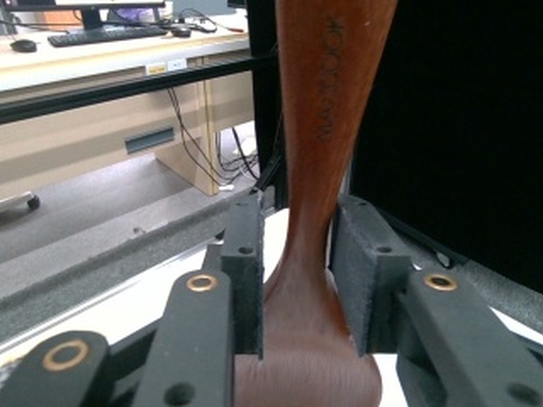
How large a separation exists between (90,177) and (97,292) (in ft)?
2.949

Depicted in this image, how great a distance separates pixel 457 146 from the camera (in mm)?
1018

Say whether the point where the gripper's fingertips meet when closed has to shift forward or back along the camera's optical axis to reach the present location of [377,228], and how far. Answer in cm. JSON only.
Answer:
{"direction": "back", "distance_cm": 2.4}

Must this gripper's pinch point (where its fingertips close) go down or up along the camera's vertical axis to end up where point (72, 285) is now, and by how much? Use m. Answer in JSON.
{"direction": "down", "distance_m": 0.299}

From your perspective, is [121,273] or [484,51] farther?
[121,273]

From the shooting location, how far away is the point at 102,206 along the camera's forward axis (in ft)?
5.811

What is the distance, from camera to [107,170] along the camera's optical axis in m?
2.071

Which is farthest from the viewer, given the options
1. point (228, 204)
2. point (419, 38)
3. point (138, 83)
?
point (228, 204)

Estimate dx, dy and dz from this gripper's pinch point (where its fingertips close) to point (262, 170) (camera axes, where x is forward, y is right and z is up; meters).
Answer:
(1.508, -0.048, 0.153)

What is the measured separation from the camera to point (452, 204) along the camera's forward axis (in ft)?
3.621

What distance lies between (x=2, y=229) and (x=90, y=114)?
0.767 metres

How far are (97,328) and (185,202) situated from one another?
137.2cm

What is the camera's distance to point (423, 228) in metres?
1.213

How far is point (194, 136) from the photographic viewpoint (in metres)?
1.643

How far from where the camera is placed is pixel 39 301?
1280 millimetres

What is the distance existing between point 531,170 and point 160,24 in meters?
1.466

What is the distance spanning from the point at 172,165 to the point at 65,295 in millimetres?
933

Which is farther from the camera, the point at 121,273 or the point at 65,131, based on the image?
the point at 121,273

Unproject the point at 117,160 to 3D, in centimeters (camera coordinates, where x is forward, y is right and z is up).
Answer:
(145.2, -61.5, 17.3)

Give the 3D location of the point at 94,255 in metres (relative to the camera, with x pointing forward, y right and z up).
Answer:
(1.479, -0.726, -0.212)

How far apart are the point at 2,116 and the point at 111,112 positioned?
1.698ft

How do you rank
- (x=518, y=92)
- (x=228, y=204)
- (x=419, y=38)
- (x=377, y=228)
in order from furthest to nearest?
(x=228, y=204), (x=419, y=38), (x=518, y=92), (x=377, y=228)

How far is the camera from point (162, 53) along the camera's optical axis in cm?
131.7

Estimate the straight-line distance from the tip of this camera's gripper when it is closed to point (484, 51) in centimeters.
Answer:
96.6

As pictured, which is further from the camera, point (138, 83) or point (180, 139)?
point (180, 139)

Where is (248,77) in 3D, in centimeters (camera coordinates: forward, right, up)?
(168.8, -10.6, 58.0)

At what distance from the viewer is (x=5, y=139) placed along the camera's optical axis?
1.163m
